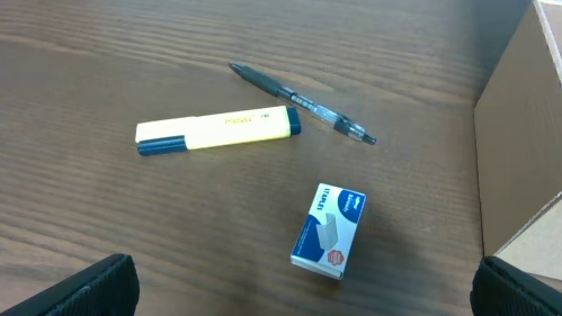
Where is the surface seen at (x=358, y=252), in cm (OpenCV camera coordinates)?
(4.7, 5.7, 22.1)

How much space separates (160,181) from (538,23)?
253 mm

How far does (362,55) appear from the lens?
0.334 m

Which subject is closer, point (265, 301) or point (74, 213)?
point (265, 301)

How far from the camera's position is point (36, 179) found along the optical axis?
0.259 meters

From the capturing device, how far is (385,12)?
1.237 ft

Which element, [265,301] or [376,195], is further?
[376,195]

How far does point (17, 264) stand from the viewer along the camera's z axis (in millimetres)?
223

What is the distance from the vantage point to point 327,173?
25.6 cm

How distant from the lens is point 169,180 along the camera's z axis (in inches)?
10.09

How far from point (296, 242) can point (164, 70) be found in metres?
0.198

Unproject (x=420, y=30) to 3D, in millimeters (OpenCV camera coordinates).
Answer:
(142, -129, 358)

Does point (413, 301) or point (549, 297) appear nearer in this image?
point (549, 297)

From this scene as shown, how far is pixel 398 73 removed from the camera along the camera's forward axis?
319 millimetres

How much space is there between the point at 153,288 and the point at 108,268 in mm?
138

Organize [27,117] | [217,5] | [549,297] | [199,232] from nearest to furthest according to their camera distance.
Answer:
[549,297]
[199,232]
[27,117]
[217,5]

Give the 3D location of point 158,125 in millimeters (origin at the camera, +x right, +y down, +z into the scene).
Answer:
(-87, -23, 265)

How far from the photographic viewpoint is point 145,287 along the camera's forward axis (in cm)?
21.3

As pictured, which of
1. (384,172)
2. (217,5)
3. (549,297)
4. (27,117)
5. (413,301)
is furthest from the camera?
(217,5)

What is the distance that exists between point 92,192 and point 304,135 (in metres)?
0.151

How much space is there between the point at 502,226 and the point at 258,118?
17.1 centimetres

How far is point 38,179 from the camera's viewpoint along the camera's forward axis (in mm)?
259

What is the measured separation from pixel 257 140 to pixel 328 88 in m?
0.083
